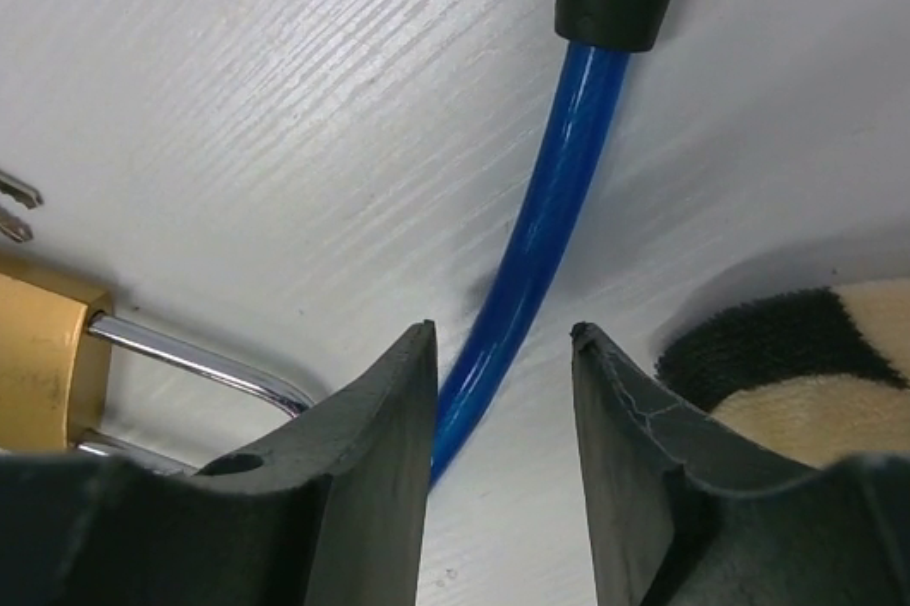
my fingertips and the brass padlock at (42, 327): how far apart, in millimetres?
=> 121
